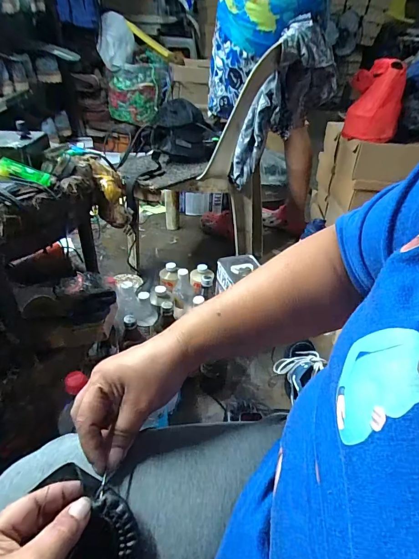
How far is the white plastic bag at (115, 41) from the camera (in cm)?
156.5
